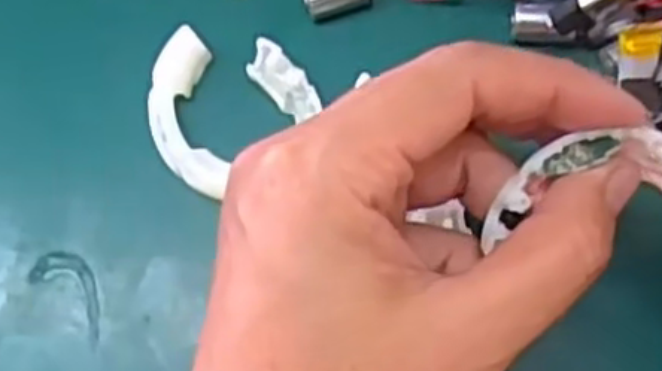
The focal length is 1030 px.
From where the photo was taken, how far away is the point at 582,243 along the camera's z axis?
9.04 inches

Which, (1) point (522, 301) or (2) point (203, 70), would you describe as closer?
(1) point (522, 301)

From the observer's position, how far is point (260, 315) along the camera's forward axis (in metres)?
0.217

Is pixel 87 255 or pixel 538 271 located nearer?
pixel 538 271

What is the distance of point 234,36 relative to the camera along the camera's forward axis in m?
0.324

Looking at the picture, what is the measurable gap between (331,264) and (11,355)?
0.134m

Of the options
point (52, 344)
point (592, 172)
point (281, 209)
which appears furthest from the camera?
point (52, 344)

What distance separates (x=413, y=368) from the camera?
216 millimetres

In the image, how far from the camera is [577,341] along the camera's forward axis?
295 millimetres

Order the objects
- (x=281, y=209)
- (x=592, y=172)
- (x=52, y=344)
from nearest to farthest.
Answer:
(x=281, y=209), (x=592, y=172), (x=52, y=344)

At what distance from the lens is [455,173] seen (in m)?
0.261

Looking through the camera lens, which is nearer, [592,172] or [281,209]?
[281,209]

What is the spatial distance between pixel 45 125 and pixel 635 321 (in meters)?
0.186

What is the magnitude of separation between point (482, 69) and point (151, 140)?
123 millimetres

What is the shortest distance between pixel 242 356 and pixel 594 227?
84 millimetres

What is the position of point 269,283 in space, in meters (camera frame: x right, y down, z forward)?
(-0.013, 0.021, 0.216)

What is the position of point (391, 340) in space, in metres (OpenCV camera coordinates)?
(0.013, 0.032, 0.214)

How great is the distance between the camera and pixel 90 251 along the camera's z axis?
31.2 cm

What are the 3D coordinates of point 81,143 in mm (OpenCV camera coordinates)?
(-76, -13, 318)

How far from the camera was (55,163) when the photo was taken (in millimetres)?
317

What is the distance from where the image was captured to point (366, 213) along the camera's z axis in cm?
21.9

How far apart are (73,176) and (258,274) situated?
11.8 cm
